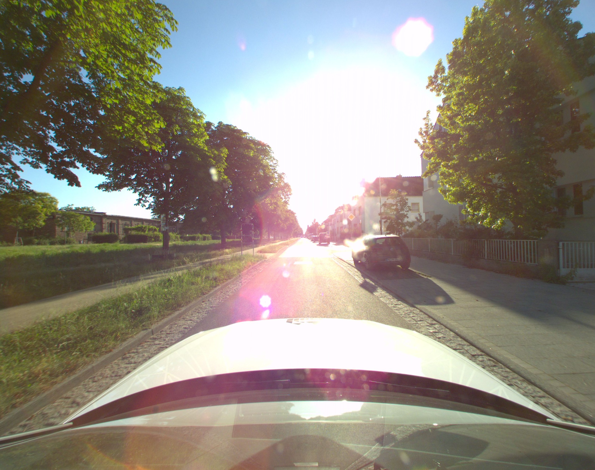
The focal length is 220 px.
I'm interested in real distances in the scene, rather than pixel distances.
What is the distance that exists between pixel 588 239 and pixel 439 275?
17.0 feet

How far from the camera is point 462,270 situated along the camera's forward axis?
820 centimetres

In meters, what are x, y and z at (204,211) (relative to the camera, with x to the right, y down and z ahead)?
(-8.40, -1.93, 19.28)

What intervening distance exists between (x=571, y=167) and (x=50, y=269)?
1947 cm

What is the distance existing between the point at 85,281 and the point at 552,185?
47.7ft

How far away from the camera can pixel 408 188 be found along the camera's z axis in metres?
37.6

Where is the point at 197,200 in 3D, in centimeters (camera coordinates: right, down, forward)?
(-873, -275, 1865)

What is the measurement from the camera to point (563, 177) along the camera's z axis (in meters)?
8.19

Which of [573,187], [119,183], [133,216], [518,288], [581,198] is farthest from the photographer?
[133,216]

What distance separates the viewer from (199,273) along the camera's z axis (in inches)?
303

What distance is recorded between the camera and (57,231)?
4186 cm

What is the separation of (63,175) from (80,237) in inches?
2159

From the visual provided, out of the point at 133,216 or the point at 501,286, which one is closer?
the point at 501,286

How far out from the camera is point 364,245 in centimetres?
1005

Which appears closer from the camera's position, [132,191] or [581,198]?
[581,198]

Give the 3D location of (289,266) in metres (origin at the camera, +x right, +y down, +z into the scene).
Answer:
(-0.56, 1.54, 10.56)

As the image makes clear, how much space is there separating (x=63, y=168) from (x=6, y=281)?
3.51 m

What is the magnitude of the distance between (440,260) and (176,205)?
1480cm

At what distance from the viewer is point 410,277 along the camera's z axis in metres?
7.49

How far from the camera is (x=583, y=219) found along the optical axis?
25.0 feet

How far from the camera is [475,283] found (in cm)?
620

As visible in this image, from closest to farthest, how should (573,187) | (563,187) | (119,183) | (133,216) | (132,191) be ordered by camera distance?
(563,187) → (573,187) → (119,183) → (132,191) → (133,216)

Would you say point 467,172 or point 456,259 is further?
point 456,259
